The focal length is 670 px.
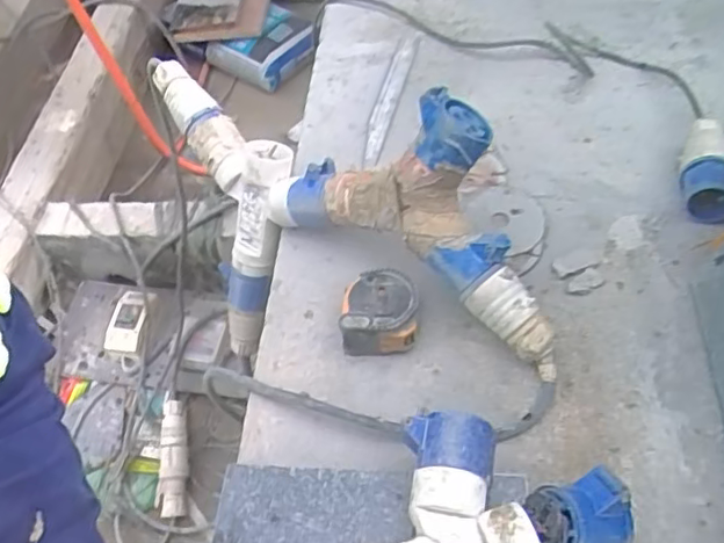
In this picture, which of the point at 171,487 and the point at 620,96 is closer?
the point at 620,96

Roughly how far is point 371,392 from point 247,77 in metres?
1.482

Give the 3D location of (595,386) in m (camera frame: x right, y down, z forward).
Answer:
(0.188, 0.093, 0.541)

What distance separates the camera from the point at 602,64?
29.66 inches

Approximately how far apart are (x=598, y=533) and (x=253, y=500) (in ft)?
0.768

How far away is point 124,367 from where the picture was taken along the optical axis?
1.359 m

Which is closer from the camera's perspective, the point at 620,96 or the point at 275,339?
the point at 275,339

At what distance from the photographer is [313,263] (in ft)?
2.149

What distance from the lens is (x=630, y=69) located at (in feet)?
2.455

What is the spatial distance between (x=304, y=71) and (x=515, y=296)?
4.346 feet

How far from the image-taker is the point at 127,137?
170.9 cm

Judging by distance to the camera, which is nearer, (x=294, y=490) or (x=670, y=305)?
(x=294, y=490)

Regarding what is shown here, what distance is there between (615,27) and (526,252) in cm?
34.8

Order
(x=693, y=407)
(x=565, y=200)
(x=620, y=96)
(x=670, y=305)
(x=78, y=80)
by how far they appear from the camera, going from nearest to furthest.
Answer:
(x=693, y=407)
(x=670, y=305)
(x=565, y=200)
(x=620, y=96)
(x=78, y=80)

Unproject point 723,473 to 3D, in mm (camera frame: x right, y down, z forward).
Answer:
(260, 146, 483)

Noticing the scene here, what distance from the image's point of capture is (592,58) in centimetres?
75.4

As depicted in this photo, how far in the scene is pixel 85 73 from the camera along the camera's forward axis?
167.8cm

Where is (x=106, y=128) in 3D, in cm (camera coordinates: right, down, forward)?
(-65.5, -36.7, 172.3)

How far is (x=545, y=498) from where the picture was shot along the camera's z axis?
0.425 m

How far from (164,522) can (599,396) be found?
930 mm

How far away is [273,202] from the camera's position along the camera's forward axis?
0.664 m

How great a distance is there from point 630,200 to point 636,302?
0.108 metres

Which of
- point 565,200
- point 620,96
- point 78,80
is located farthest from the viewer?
point 78,80
